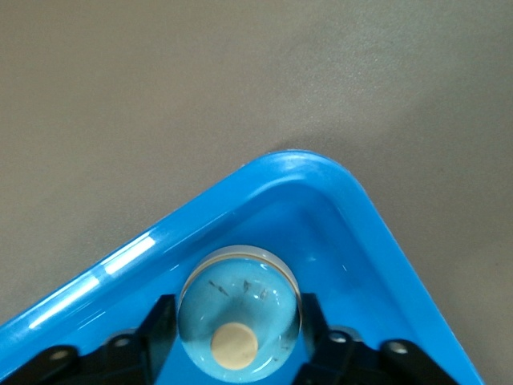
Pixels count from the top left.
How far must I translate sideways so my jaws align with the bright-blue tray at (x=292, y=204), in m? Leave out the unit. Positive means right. 0.03
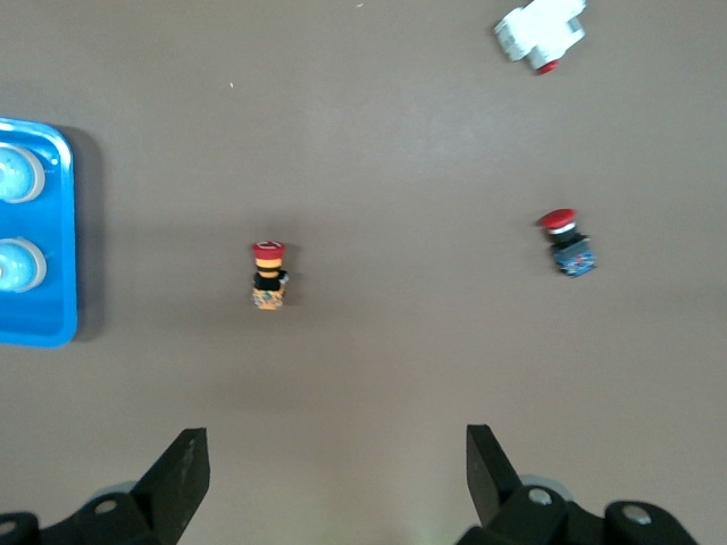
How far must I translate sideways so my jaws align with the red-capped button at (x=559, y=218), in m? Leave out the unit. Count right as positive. 0.24
